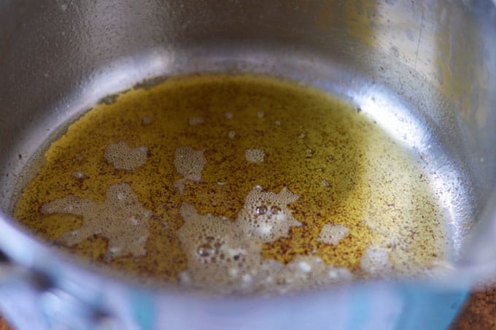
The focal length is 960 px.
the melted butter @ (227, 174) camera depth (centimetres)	33.2
